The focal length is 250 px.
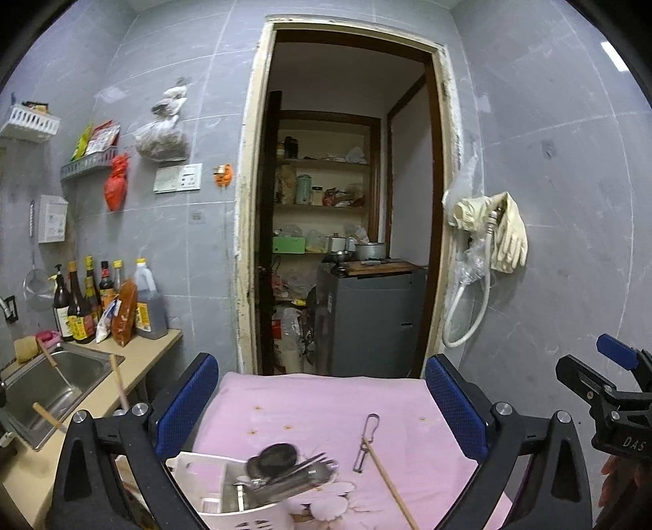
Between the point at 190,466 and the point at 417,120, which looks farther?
the point at 417,120

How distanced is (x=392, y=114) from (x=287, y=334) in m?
1.873

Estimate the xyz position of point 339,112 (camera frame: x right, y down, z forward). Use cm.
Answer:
(14.7, -145.1, 176.4)

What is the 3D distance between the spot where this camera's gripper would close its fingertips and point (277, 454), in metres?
0.123

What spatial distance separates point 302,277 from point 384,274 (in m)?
1.022

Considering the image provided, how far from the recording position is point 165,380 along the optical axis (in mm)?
790

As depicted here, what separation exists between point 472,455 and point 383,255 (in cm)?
148.4

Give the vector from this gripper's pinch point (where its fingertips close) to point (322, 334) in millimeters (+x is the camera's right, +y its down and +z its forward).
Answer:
(4, 262, 1342)

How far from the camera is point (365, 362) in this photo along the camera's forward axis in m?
1.275

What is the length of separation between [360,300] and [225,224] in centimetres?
72.3

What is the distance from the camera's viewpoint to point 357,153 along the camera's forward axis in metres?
1.899

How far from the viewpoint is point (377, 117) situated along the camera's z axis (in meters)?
1.782

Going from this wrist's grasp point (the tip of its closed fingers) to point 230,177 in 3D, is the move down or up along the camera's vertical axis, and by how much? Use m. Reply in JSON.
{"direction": "up", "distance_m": 0.357}

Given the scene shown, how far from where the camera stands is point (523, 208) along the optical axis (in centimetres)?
56.3

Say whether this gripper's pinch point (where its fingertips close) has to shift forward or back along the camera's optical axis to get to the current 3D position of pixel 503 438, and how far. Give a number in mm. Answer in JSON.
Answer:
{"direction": "back", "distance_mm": 81}

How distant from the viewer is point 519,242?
1.806 feet

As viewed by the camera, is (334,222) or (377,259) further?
(334,222)

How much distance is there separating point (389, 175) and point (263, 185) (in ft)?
3.160

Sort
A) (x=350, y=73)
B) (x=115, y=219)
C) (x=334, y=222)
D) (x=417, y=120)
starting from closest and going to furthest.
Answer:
(x=115, y=219), (x=417, y=120), (x=350, y=73), (x=334, y=222)

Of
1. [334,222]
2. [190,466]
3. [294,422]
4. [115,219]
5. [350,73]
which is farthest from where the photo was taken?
[334,222]

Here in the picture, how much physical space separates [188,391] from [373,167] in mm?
2111

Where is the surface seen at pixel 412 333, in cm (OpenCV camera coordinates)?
(49.3, 27.1, 129.4)

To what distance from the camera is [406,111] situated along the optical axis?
1.382 m

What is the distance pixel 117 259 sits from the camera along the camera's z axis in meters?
0.680

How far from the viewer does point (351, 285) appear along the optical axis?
1167mm

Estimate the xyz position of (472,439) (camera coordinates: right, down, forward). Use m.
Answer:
(0.050, 0.052, 0.061)

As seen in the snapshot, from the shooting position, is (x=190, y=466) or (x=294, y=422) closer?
(x=190, y=466)
